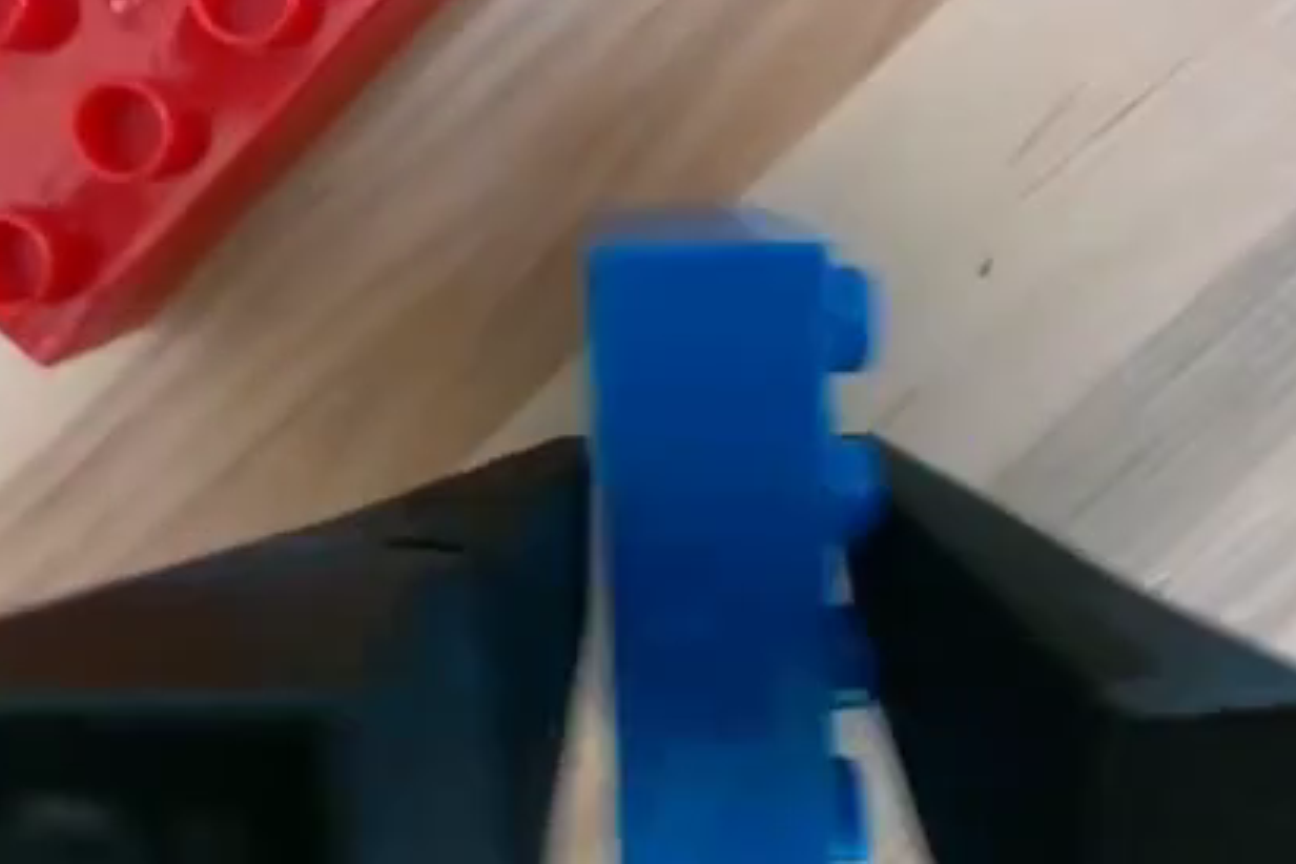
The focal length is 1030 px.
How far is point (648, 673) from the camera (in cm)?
8.1
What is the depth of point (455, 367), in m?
0.110
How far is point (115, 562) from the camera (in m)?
0.113
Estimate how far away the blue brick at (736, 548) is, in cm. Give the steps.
Actual span ~ 1.9 cm
Opposite edges: (602, 551), (845, 546)
Apparent span = sqrt((845 - 602)**2 + (551 - 546)**2) = 243 px
Depth = focal length * actual span / apparent span = 1030 * 1.9 / 243 = 8.1 cm
